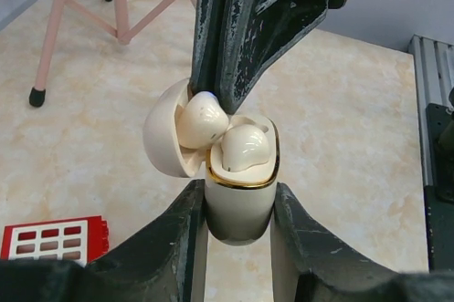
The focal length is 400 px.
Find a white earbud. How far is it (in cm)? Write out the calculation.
Location: (203, 121)
Endpoints: (179, 144), (218, 105)
Size in the image = √((218 − 179)² + (144 − 105)²) = 55 px
Real size ≈ 1.7 cm
Distance from the camera = focal length × real size ÷ size in the image = 400 × 1.7 ÷ 55 = 12.4 cm
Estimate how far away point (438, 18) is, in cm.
77.7
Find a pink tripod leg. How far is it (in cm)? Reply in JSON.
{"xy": [47, 55], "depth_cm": 52.3}
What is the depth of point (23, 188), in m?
0.470
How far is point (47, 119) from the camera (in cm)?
54.2
